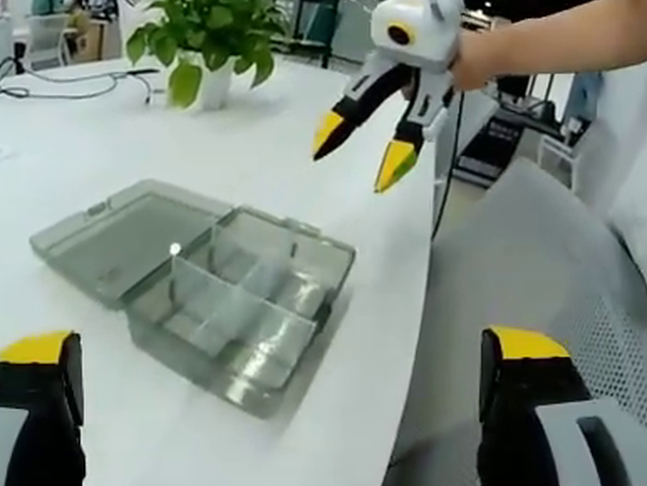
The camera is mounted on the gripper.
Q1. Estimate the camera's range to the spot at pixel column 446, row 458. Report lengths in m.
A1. 0.191 meters from the camera.

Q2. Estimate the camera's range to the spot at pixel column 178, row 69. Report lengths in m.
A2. 0.573 meters from the camera.

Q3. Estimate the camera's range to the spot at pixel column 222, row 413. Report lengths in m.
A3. 0.199 meters from the camera.

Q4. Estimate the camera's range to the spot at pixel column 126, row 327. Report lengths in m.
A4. 0.226 meters from the camera.

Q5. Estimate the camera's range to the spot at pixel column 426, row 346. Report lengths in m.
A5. 0.307 meters from the camera.

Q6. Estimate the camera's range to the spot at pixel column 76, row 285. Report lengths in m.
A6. 0.207 meters from the camera.

